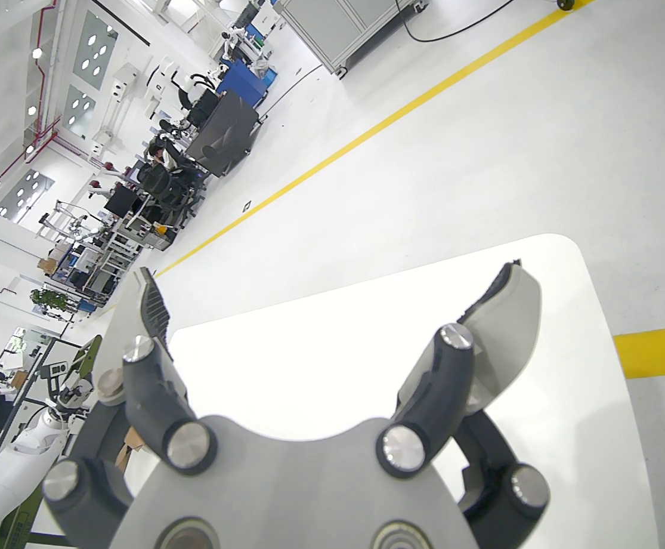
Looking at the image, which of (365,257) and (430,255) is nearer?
(430,255)

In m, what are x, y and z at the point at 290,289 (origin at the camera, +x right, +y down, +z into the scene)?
(-0.243, 0.080, 1.617)

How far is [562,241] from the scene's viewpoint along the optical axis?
0.945 ft

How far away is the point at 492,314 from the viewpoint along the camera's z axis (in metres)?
0.08

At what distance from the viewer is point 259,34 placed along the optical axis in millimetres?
4441

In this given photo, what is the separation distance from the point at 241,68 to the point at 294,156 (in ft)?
6.48

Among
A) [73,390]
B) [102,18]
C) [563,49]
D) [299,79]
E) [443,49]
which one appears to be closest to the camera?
[73,390]

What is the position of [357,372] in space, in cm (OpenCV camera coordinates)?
(3.3, 13.0, 39.6)

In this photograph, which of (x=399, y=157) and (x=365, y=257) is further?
(x=399, y=157)

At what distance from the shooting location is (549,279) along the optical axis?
28.5 centimetres

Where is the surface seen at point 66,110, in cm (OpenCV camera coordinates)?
(-596.9, -363.3, 528.7)

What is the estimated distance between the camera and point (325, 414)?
15.93 inches

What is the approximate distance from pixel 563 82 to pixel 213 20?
662.5 cm

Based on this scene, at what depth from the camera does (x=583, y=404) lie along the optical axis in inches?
9.19

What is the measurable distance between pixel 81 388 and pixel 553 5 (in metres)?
2.42

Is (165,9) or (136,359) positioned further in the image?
(165,9)

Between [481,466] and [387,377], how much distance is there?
0.30 m

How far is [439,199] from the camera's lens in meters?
1.20

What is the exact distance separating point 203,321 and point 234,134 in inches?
81.63

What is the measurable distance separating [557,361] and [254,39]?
5872 mm

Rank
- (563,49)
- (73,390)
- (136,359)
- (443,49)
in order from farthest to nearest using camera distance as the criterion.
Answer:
(443,49)
(563,49)
(73,390)
(136,359)

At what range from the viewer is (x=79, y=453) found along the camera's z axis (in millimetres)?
64

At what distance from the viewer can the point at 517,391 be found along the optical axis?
26.9cm
